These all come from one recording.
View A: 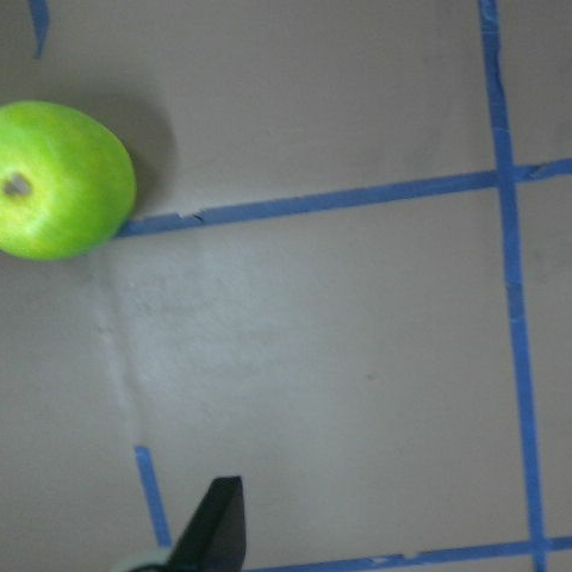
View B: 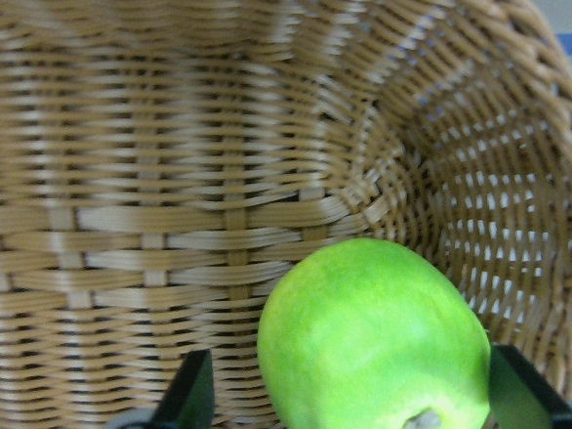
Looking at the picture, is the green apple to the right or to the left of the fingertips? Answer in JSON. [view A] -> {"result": "left"}
